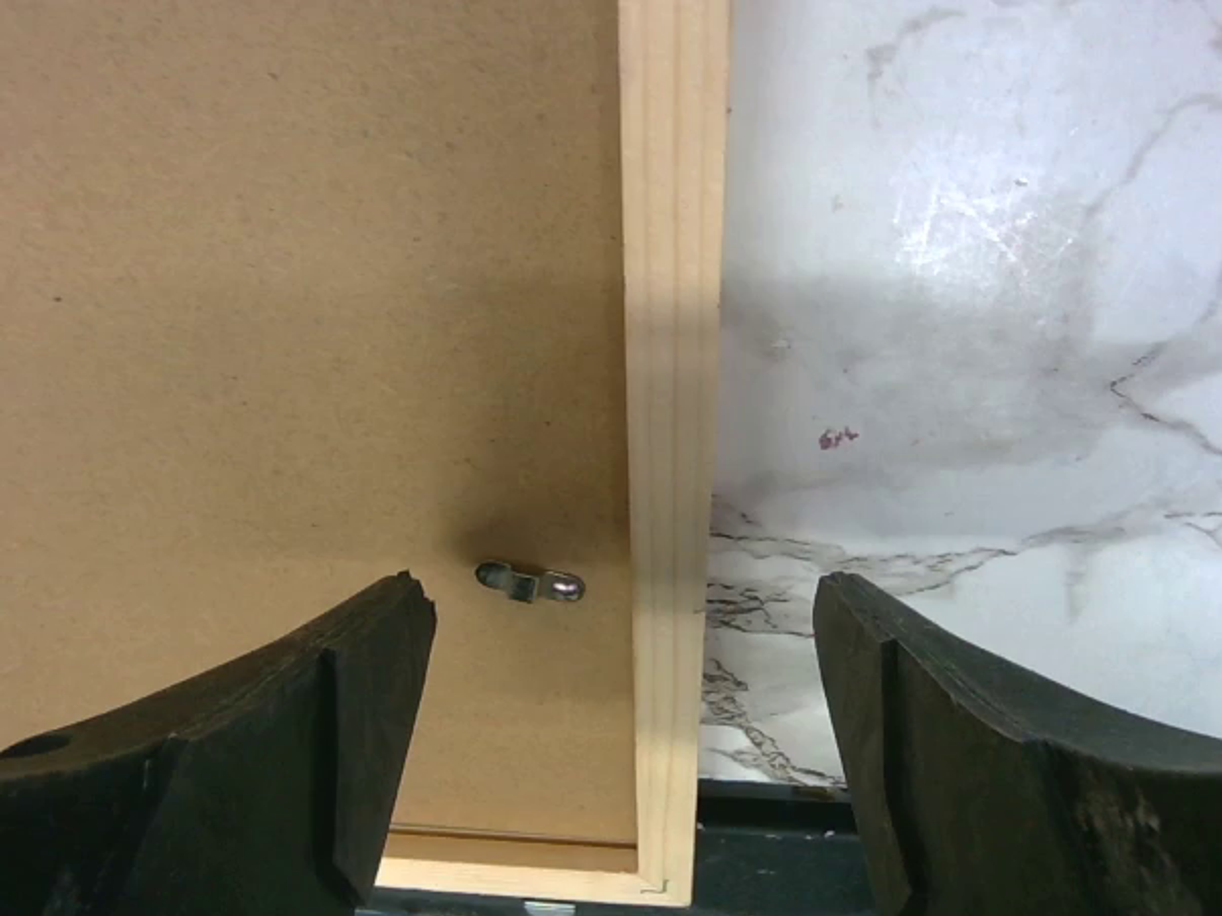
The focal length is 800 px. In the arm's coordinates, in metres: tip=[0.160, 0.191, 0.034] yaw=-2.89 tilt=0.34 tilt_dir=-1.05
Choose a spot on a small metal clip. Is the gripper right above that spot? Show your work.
Small metal clip: pixel (556, 586)
Spot straight below the gripper: (625, 576)
Gap right in the picture ≈ -0.016 m
Gap up in the picture ≈ -0.009 m
Picture right, in the arm's axes = (cos(yaw), sin(yaw)) = (cos(-2.89), sin(-2.89)) = (-0.969, -0.249)
Picture up, in the arm's axes = (-sin(yaw), cos(yaw)) = (0.249, -0.969)
Move = gap right · picture right + gap up · picture up = -0.016 · (-0.969, -0.249) + (-0.009) · (0.249, -0.969) = (0.013, 0.013) m
New position = tip + move = (0.160, 0.191) + (0.013, 0.013) = (0.173, 0.204) m
Distance to move = √(0.013² + 0.013²) = 0.018 m
Lined up (within 0.02 m)? 0.018 < 0.02, so yes
